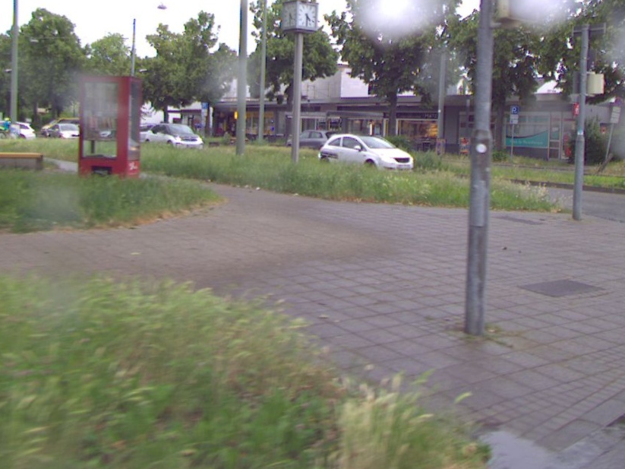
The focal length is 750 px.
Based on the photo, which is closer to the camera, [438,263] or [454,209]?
[438,263]

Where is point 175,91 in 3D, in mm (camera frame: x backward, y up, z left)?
(-66445, 12258, 12342)

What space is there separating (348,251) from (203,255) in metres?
1.82

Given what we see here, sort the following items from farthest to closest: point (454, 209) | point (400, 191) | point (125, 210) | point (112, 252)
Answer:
point (400, 191), point (454, 209), point (125, 210), point (112, 252)

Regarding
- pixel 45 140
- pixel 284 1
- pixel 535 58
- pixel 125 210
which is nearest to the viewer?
pixel 125 210

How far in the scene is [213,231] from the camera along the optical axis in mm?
9865

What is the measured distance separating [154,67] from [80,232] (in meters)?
64.6

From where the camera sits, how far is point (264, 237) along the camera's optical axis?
9.75m

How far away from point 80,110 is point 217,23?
53759 millimetres

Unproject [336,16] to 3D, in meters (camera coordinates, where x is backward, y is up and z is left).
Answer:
(-48.93, 13.92, -1.58)

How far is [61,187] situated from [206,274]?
5240mm

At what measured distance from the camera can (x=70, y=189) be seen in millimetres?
11257

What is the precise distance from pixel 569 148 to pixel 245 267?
39.8 metres

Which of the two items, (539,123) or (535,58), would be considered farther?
(539,123)

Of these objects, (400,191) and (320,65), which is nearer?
(400,191)

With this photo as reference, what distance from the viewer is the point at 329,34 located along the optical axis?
193 ft

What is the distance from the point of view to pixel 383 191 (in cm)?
1597

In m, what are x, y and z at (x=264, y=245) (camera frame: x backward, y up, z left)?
(-9.18, -0.12, 0.59)

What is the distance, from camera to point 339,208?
530 inches

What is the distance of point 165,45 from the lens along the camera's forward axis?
70.7 metres

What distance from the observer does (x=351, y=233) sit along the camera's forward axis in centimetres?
1062

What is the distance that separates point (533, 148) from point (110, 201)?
38.6 metres

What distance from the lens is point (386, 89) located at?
46.3 m
